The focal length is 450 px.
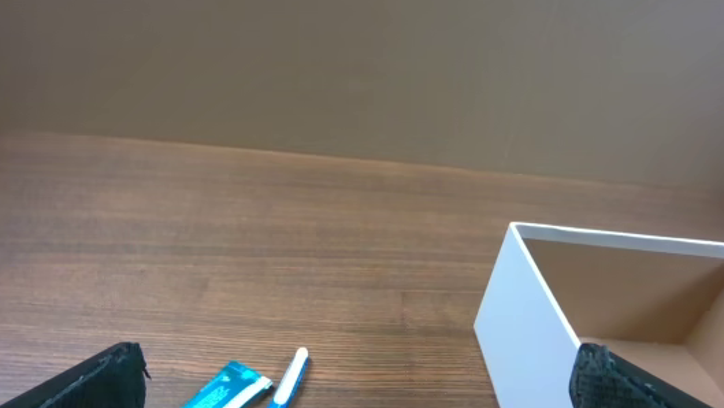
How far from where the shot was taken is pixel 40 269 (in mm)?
355

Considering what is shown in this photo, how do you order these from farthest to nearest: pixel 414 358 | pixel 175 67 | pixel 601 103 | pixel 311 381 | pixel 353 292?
pixel 601 103 > pixel 175 67 > pixel 353 292 > pixel 414 358 > pixel 311 381

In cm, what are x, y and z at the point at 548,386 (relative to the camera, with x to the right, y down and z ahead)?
(10.1, 9.9, 23.8)

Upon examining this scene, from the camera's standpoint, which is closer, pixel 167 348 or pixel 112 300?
pixel 167 348

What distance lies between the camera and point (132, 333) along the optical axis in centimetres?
31.0

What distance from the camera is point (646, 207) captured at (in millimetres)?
604

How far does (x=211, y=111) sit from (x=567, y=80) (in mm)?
464

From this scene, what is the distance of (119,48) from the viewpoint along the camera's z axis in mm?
531

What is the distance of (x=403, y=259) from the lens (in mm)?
428

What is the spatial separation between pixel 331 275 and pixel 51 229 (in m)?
0.26

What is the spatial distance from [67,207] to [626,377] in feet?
1.61

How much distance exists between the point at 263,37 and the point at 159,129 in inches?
7.39

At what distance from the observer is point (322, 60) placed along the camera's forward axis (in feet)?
1.81

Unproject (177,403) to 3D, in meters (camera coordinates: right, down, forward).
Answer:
(-0.112, 0.121, 0.267)

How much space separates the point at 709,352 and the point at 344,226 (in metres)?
0.33

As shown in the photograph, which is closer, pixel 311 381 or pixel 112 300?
pixel 311 381

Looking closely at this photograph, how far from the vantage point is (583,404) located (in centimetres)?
9.0

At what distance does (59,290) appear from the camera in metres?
0.34

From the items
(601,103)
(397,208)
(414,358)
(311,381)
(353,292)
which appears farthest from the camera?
(601,103)

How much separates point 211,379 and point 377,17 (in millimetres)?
431

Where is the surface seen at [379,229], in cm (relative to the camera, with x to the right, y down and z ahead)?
(1.9, 2.7, 47.0)

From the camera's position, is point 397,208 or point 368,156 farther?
point 368,156

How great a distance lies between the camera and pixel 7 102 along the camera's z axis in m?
0.56
